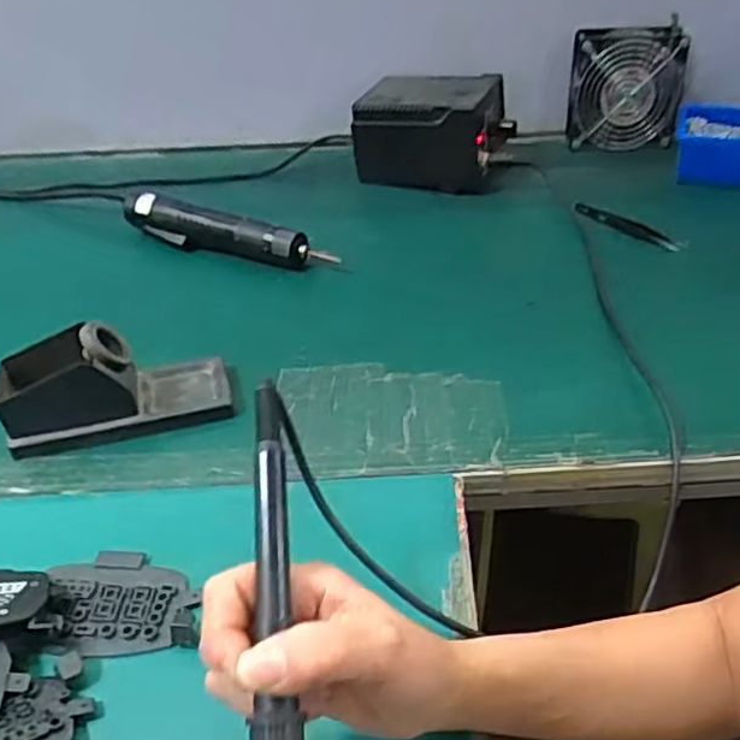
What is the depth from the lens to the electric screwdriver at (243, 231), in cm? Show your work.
Opposite edges: (122, 207), (338, 265)
Actual size across the line of sight ≈ 21.4 cm
Size in the image = √((338 - 122)² + (265 - 207)²) = 224 px
Focal length ≈ 750 px
Distance from the camera = focal length × actual size / size in the image = 750 × 21.4 / 224 = 71.7 cm
